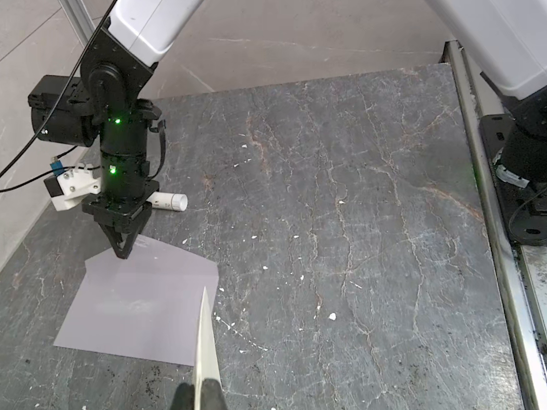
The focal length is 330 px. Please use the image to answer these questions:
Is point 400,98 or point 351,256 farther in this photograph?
point 400,98

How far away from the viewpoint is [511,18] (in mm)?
315

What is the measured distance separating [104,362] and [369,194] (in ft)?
1.317

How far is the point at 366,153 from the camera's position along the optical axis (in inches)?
21.24

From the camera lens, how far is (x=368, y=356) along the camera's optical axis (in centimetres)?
35.4

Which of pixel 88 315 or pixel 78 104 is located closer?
pixel 78 104

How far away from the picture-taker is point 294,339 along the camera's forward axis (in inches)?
14.61

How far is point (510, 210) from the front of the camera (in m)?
0.429

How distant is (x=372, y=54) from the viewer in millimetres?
716

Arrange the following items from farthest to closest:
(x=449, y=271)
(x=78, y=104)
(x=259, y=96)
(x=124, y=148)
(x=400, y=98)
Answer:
(x=259, y=96) > (x=400, y=98) > (x=449, y=271) > (x=124, y=148) > (x=78, y=104)

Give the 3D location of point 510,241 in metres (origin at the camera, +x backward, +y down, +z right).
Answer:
(-0.419, 0.037, 0.243)

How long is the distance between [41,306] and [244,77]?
0.610 meters

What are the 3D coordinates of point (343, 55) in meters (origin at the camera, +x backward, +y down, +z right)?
(-0.722, -0.279, 0.130)

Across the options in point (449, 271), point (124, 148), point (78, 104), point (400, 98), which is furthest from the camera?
point (400, 98)

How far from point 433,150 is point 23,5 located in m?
0.764

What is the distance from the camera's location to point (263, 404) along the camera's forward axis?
13.04 inches

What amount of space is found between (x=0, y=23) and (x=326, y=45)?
626 mm

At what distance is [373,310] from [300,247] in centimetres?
10.9

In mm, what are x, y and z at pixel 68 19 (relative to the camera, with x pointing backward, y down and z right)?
(-681, -398, -464)

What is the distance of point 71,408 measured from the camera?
1.112 feet

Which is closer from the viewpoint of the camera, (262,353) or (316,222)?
(262,353)

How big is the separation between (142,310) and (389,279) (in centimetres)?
30.2

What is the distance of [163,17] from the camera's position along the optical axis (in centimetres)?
27.7
